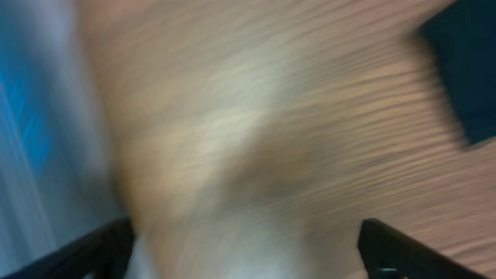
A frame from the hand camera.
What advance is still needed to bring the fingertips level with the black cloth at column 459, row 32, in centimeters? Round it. 16 centimeters
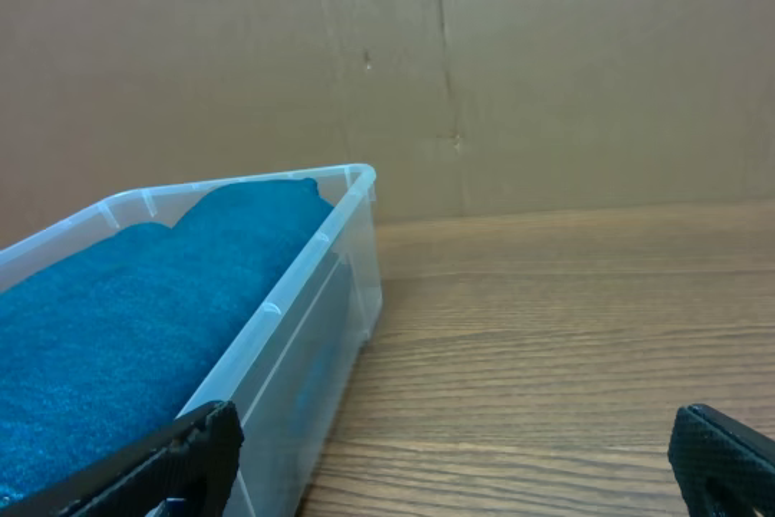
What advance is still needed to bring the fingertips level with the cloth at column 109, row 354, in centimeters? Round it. 11 centimeters
